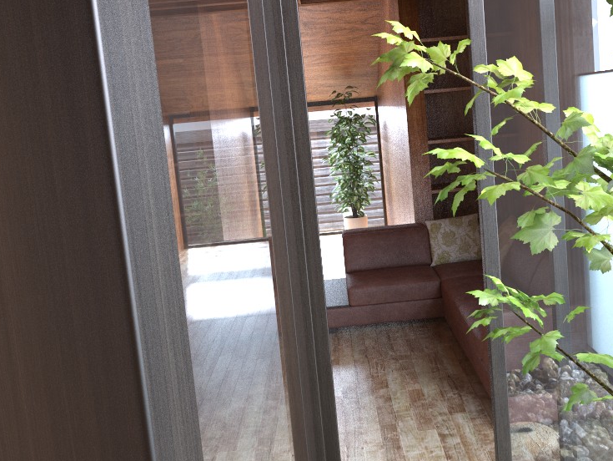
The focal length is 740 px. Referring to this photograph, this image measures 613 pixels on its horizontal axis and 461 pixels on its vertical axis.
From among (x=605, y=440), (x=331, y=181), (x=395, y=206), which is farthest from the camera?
(x=331, y=181)

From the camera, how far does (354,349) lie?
4542mm

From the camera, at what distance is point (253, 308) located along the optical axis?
3.43ft

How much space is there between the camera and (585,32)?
2154 mm

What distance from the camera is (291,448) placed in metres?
1.45

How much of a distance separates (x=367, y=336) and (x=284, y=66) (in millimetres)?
2923

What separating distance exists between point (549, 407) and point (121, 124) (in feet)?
7.82

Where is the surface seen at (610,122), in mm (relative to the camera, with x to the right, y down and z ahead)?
(934, -331, 2195)

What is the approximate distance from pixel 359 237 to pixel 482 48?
3211mm

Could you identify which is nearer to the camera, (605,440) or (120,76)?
(120,76)

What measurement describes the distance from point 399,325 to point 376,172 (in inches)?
153

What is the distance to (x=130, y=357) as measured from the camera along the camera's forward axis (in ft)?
0.63

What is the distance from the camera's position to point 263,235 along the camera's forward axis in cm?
127

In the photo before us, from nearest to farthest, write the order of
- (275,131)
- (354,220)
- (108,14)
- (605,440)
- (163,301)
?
1. (108,14)
2. (163,301)
3. (275,131)
4. (605,440)
5. (354,220)

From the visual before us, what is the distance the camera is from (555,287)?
2285mm

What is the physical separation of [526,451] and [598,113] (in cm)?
110

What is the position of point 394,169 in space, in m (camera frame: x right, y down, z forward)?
(0.84, -0.59, 7.02)

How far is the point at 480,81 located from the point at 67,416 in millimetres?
2113

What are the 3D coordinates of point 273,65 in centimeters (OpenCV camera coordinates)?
(-9, -44, 196)

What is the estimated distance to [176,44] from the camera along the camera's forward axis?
2.14ft

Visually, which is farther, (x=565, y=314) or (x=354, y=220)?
(x=354, y=220)

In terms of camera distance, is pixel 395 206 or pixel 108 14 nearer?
pixel 108 14

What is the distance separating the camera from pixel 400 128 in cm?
601
